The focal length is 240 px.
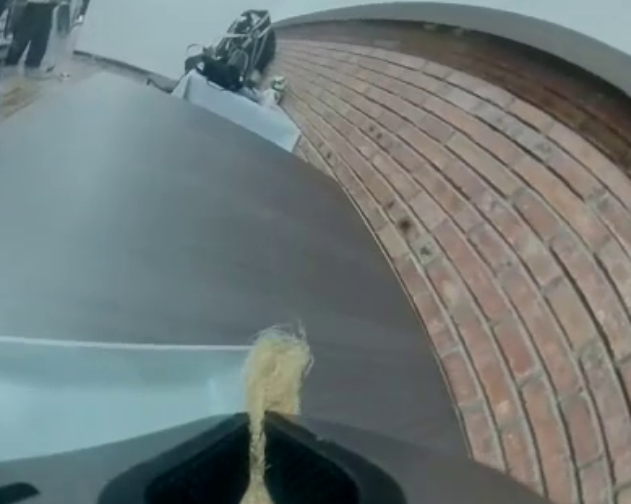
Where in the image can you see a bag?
[232,47]

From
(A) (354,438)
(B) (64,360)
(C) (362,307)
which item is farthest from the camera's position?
(C) (362,307)

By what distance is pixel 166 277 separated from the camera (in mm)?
184

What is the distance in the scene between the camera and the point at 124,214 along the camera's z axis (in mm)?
195

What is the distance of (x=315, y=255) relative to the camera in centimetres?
39.3

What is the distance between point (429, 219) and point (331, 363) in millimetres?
474

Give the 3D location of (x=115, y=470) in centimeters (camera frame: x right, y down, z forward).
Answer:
(-10.2, 11.8, 7.1)

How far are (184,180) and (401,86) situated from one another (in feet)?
2.743

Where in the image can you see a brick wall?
[518,242]

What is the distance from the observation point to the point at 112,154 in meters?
0.239

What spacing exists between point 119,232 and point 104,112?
11.50 inches

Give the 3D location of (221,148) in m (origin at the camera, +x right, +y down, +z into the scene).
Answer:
(-0.176, -0.210, 0.450)

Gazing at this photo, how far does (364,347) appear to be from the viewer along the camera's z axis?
1.039ft

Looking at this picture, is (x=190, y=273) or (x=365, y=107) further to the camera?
(x=365, y=107)

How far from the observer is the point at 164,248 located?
20.4 cm

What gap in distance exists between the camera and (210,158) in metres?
0.391

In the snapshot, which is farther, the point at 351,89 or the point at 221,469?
the point at 351,89

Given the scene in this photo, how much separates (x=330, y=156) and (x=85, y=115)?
84.1cm

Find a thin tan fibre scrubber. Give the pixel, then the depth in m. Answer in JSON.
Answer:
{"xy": [276, 368], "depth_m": 0.112}

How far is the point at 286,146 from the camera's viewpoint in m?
1.197
